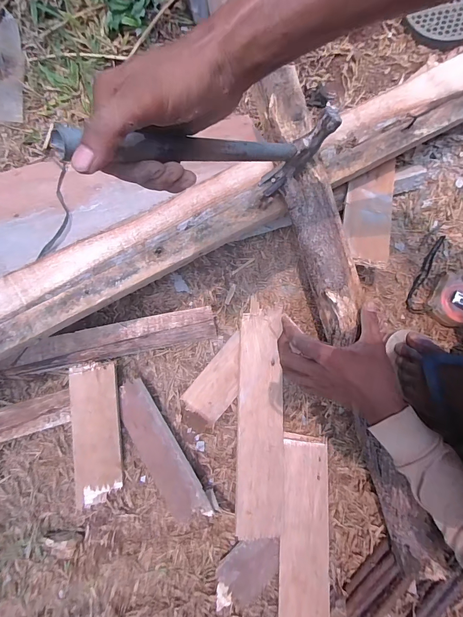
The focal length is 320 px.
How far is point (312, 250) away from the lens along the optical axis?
1.508ft

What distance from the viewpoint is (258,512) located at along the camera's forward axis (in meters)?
0.48

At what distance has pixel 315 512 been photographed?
1.631 feet

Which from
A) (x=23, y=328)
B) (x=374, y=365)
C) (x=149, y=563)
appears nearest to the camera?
(x=374, y=365)

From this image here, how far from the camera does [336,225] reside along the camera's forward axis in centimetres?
44.5

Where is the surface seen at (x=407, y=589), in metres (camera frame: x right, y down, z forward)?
(0.272, 0.437, 0.492)

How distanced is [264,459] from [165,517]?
0.617 feet

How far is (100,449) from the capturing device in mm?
519

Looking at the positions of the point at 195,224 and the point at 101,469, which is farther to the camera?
the point at 101,469

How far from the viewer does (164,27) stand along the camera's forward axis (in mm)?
713

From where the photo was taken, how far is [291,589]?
46.0 centimetres

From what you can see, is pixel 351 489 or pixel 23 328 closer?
pixel 23 328

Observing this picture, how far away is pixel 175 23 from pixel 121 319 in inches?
27.02

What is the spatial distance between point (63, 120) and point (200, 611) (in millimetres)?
948

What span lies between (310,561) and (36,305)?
0.55 meters

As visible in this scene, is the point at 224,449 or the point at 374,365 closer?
the point at 374,365

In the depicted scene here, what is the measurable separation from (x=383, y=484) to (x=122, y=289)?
473 mm

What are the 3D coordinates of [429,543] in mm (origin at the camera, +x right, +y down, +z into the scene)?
(276, 328, 441)

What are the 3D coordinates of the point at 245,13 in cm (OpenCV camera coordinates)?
(0.8, -18.0, 19.4)

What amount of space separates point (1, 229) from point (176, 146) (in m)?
0.41

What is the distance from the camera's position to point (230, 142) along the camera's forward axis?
0.995 ft

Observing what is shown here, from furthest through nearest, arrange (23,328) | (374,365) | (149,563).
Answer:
(149,563)
(23,328)
(374,365)

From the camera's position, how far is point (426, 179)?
2.007 feet
